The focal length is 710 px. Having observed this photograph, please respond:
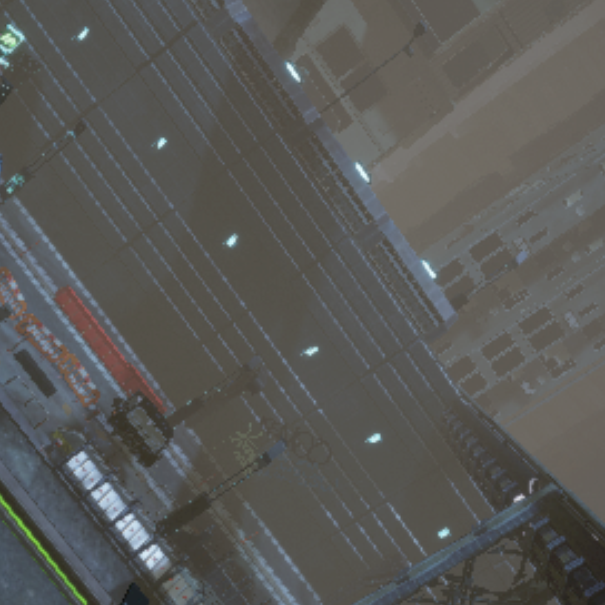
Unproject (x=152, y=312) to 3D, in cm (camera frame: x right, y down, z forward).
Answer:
(-759, 61, 3513)

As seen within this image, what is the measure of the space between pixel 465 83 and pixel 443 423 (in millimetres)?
34626

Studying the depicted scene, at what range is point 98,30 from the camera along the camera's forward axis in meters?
34.0

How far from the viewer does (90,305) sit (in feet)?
111

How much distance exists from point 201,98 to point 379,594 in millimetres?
23275

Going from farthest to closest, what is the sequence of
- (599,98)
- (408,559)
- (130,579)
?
1. (599,98)
2. (408,559)
3. (130,579)

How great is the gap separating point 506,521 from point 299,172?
1889 centimetres

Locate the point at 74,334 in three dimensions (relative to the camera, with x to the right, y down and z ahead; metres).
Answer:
(-9.72, 1.44, 29.48)

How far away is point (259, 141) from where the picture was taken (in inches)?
1358

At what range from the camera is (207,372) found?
115ft

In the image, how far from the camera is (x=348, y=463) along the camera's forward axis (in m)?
35.6

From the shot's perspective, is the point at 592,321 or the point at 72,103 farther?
the point at 592,321

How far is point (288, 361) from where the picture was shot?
35.6 metres

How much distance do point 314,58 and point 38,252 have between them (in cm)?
2863

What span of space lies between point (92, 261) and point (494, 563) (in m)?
25.6

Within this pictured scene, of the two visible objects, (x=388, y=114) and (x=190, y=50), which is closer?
(x=190, y=50)

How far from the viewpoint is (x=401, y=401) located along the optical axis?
116 ft

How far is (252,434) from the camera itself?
35473mm

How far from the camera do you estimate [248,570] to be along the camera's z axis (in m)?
29.6

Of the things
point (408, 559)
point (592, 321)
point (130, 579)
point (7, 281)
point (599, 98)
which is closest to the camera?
point (130, 579)

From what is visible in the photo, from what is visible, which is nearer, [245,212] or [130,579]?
[130,579]

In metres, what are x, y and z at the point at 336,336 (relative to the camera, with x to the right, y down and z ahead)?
(1.56, 1.83, 35.06)

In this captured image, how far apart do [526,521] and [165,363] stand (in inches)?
771
